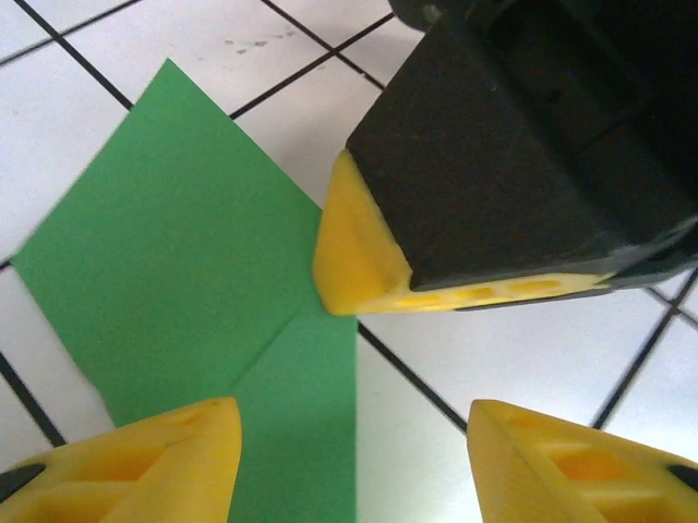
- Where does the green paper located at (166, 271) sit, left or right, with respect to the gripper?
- Left.
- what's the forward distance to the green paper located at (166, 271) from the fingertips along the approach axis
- 0.08 metres.
